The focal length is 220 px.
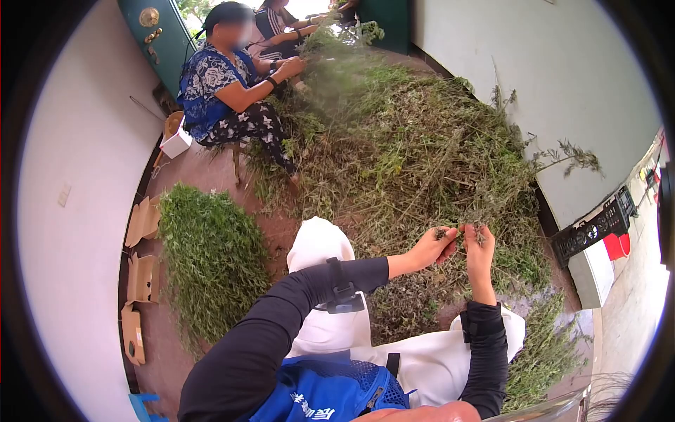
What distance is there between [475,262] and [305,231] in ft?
1.118

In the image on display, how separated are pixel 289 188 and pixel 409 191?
0.619 metres

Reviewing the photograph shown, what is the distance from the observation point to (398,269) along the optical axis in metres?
0.368

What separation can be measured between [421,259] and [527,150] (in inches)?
40.33

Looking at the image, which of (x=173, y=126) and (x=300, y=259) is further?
(x=173, y=126)

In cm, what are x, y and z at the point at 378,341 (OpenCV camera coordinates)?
(11.7, 46.0, 68.8)

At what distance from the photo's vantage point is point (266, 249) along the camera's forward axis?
988mm

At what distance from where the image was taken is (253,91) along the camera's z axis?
0.747 m

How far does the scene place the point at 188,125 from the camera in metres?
0.827

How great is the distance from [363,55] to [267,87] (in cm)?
156.1

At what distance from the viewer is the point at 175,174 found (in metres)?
1.513

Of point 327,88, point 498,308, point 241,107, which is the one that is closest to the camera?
point 498,308

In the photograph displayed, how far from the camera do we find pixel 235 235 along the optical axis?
3.124 ft

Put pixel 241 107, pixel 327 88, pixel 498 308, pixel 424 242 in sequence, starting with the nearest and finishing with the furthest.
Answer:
1. pixel 498 308
2. pixel 424 242
3. pixel 241 107
4. pixel 327 88

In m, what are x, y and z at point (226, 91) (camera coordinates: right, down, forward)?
(-0.511, -0.531, 0.701)

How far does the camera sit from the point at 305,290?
0.334 meters

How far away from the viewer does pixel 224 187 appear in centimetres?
125.3

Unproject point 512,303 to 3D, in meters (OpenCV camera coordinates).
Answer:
(0.767, 0.403, 0.717)

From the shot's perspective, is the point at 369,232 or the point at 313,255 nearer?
the point at 313,255

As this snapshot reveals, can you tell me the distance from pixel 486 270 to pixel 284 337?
1.083 feet

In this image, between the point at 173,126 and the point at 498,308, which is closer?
the point at 498,308

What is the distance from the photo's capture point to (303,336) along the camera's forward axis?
0.393 meters

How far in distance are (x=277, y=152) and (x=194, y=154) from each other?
4.060 ft
